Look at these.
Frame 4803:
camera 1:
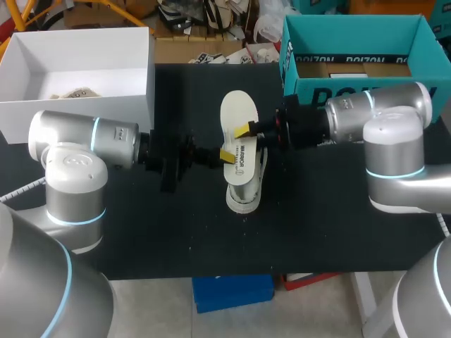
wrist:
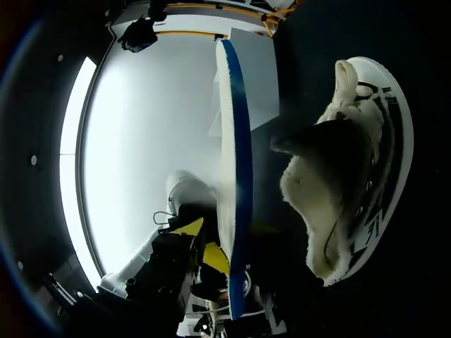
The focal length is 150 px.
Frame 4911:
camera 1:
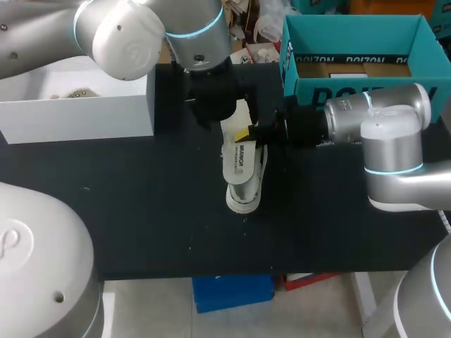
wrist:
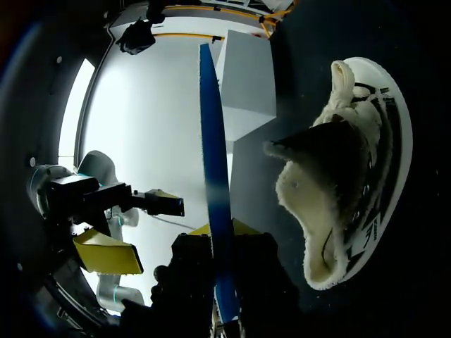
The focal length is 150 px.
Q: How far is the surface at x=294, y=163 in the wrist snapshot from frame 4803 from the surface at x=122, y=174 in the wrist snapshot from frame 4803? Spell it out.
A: One hundred seventy-five centimetres
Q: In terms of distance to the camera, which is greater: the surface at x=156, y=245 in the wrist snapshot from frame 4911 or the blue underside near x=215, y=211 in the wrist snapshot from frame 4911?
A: The surface at x=156, y=245 in the wrist snapshot from frame 4911
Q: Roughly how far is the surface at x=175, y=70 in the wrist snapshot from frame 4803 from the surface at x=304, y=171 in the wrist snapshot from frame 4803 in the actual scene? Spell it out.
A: One hundred seventy-eight centimetres
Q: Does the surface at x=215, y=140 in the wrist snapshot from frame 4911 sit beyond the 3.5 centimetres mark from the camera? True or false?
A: True
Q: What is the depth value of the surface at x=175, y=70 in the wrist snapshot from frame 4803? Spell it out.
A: One hundred thirty-six centimetres
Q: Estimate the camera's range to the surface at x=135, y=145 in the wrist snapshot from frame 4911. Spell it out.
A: One hundred thirty-nine centimetres
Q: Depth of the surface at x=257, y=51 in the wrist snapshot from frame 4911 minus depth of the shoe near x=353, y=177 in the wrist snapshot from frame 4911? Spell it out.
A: Twenty-six centimetres
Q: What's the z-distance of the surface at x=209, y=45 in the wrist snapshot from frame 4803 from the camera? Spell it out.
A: One hundred thirty-seven centimetres
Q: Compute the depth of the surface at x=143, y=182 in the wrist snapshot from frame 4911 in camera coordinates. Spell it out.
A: One hundred forty-two centimetres
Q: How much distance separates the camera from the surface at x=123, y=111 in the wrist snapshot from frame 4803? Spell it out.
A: One hundred thirty-three centimetres
